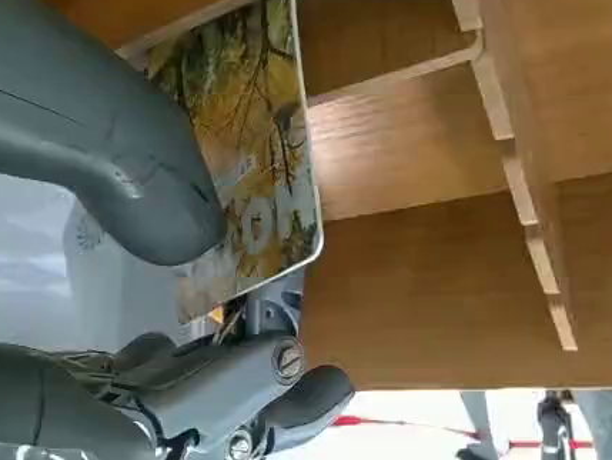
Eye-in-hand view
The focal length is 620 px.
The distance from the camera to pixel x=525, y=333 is 19.9 centimeters.
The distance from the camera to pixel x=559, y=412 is 190.1 centimeters.
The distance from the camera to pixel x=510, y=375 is 19.6 centimeters.
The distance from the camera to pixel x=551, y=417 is 189.0 centimeters.
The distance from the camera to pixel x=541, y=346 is 19.5 centimeters.
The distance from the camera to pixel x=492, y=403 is 341.0 centimeters.
